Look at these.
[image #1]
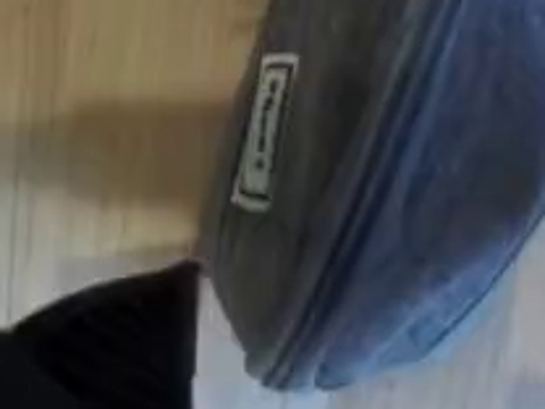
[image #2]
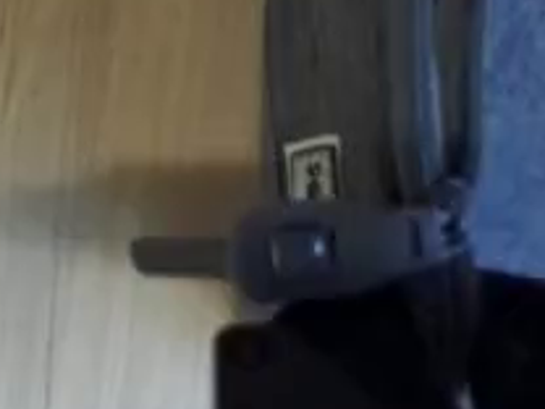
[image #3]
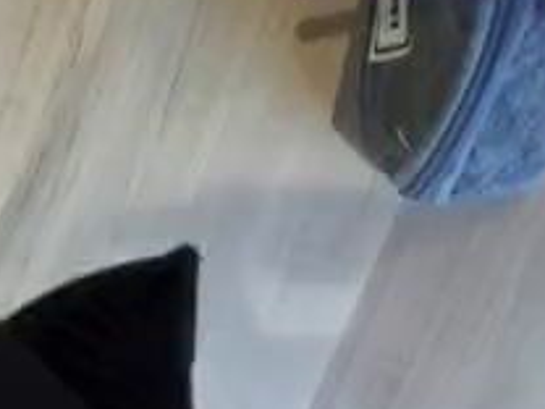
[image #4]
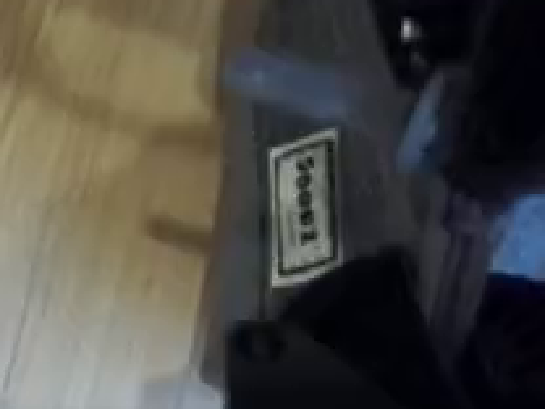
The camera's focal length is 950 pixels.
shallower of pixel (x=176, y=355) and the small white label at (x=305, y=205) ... small white label at (x=305, y=205)
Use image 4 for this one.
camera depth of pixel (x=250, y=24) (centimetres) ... 30.0
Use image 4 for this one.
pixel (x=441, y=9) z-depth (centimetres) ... 18.0
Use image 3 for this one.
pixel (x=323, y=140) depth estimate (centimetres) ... 35.0
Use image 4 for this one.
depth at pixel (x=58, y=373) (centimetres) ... 26.1
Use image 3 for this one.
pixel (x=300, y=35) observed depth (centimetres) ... 35.3
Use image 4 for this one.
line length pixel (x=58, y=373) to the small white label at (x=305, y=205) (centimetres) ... 9.0
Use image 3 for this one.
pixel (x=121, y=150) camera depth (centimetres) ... 35.8
